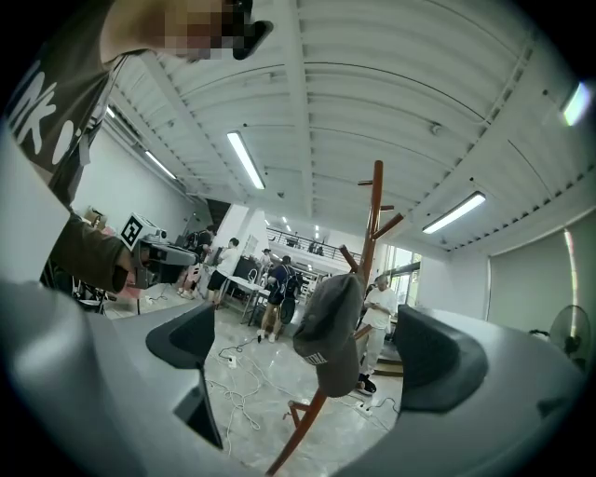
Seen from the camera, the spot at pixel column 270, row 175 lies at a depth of 2.60 m.
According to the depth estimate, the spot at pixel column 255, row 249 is 4.08 m from the camera.
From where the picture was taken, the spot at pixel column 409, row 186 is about 1.67 m away.
